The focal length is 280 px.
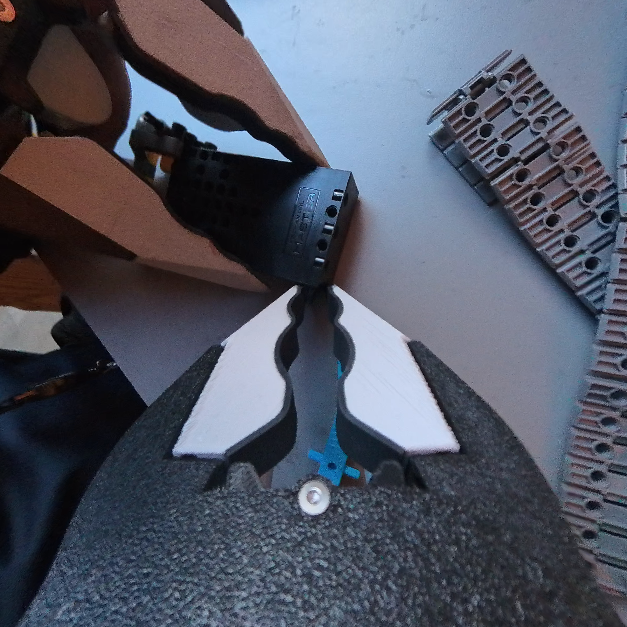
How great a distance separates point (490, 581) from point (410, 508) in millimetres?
13

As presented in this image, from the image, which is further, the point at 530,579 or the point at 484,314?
the point at 484,314

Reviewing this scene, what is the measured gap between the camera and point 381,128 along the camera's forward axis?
0.508 feet

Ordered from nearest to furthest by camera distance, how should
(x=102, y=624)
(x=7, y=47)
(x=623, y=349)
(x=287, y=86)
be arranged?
(x=102, y=624) < (x=7, y=47) < (x=623, y=349) < (x=287, y=86)

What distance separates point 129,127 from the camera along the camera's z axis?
0.686 feet

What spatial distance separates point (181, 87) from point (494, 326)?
16.3cm

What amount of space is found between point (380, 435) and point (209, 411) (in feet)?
0.141

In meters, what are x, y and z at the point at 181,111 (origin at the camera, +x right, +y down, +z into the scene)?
(-0.091, -0.140, 0.197)

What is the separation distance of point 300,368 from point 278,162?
10.9 centimetres

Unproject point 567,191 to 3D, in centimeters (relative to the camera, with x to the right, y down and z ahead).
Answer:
(10.7, -5.2, 11.9)

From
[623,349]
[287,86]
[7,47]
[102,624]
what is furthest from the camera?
[287,86]

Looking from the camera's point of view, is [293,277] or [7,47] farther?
[293,277]

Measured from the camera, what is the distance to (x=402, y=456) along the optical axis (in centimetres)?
6.2

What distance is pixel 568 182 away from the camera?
0.389 ft

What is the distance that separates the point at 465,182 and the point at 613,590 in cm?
18.4

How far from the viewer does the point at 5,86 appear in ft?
0.264

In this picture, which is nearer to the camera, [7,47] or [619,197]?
[7,47]

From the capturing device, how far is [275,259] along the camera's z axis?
14.3 centimetres

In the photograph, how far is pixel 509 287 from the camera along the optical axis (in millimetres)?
133

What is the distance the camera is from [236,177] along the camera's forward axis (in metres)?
0.150

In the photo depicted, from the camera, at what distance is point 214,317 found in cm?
18.1

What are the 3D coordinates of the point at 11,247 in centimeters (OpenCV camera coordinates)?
(-22.8, -5.0, 21.5)

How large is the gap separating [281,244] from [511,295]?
0.113m
